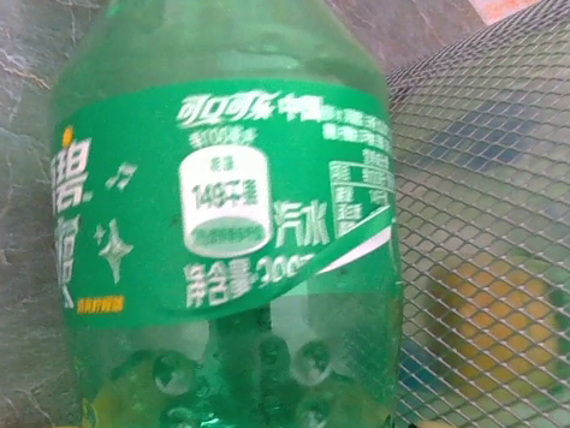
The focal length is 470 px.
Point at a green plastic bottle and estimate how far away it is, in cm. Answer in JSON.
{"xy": [233, 283], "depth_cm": 6.1}
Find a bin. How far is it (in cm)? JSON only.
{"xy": [509, 224], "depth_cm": 9.1}
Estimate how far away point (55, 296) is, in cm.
9.9
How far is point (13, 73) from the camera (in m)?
0.096
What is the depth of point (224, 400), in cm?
6.1
